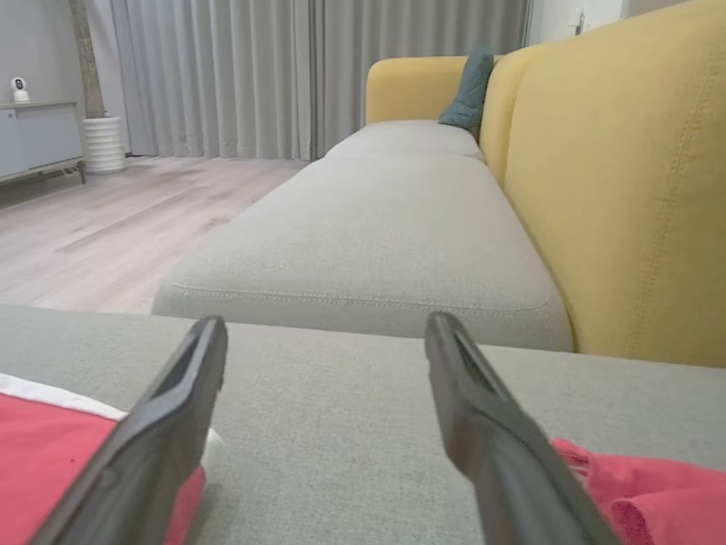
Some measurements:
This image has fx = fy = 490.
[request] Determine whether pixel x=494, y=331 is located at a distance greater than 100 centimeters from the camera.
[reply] No.
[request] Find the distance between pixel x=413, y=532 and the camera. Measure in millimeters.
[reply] 235 millimeters.
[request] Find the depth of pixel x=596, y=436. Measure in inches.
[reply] 12.1 inches.
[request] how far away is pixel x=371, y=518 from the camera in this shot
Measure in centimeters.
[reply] 24.1 centimeters.
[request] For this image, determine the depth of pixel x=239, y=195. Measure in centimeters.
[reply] 266.3 centimeters.
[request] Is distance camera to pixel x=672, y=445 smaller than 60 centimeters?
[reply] Yes.
